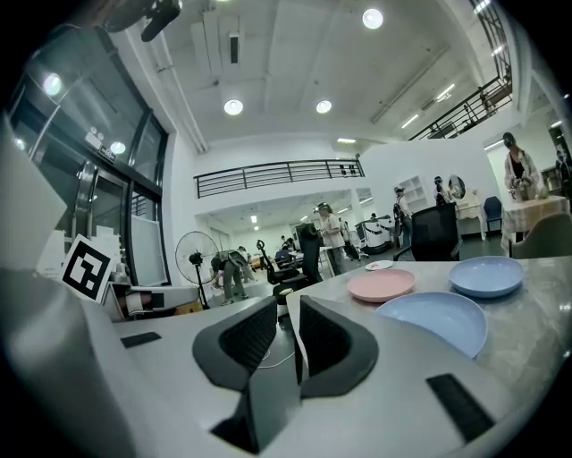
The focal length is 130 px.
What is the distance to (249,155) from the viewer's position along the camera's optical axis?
4.089 metres

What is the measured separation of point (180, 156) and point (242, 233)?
153.26 inches

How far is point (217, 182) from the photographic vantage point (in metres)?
3.798

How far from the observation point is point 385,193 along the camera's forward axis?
371.1 cm

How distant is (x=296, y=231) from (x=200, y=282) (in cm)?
172.0

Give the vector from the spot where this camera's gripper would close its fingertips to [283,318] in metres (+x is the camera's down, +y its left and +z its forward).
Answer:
(1.020, 0.035, 1.401)

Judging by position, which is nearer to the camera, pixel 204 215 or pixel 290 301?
pixel 290 301

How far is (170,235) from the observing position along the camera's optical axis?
7.463ft

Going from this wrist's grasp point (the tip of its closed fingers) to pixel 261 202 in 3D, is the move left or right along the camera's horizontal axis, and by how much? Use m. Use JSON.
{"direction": "left", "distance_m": 0.751}

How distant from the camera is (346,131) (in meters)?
4.799

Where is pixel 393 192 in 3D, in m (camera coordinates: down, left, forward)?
(-1.170, -3.232, 3.405)

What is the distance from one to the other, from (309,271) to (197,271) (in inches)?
63.03

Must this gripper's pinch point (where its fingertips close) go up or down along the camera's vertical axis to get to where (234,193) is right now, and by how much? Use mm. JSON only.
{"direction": "up", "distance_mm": 1132}

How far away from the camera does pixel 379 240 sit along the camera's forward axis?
346.1 cm

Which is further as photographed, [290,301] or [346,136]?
[346,136]

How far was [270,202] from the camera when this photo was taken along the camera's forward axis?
4.076m

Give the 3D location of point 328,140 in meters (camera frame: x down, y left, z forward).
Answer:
(-3.680, -1.680, 4.784)

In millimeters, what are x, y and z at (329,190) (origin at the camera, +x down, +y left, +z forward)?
(-1301, -1361, 4162)

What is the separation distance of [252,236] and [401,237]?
5611 mm

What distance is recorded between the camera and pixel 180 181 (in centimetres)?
284.6

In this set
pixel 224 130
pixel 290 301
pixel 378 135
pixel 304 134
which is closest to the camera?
pixel 290 301

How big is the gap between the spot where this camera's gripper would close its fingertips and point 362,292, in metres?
0.459

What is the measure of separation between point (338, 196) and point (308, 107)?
142.51 inches

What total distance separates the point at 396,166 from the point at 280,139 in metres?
3.964

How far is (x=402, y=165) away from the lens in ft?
9.612

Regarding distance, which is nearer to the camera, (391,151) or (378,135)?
(391,151)

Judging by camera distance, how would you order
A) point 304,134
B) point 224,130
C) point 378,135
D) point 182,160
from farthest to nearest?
point 378,135 > point 304,134 > point 224,130 > point 182,160
